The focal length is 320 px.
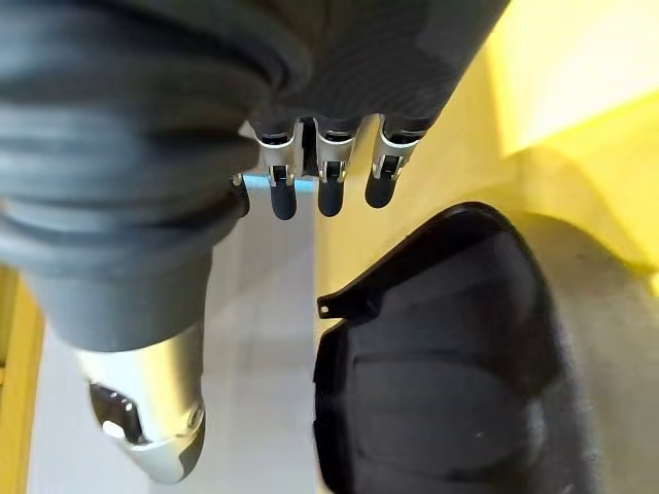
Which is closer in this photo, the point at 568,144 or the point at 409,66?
the point at 409,66

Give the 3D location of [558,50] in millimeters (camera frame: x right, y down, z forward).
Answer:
(114, -99, 151)

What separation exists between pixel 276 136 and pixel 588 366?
151mm

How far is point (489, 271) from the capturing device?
7.58 inches

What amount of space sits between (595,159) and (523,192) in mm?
38

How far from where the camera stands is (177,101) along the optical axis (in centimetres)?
4.6

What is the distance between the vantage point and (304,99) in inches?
3.04

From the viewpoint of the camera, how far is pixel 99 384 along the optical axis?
72mm

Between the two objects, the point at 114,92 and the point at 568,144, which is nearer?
the point at 114,92

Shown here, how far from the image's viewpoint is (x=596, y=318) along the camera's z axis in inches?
4.97

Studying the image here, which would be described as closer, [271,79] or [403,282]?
[271,79]

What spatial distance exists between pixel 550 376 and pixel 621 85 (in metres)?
0.13

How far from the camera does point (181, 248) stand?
5.7cm

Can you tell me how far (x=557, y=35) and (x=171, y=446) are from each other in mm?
226

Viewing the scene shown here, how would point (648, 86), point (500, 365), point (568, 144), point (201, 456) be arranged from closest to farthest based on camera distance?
point (648, 86) < point (568, 144) < point (500, 365) < point (201, 456)

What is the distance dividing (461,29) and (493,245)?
0.15 m

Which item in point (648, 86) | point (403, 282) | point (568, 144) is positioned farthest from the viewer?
point (403, 282)

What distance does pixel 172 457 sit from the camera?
87mm

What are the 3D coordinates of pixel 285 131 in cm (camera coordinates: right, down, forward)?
(-1.2, -5.5, 13.6)

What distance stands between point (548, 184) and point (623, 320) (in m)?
0.07

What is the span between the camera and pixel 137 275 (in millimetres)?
56

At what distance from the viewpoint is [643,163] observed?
120 millimetres

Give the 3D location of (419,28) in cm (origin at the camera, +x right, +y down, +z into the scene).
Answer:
(2.0, -4.4, 6.2)
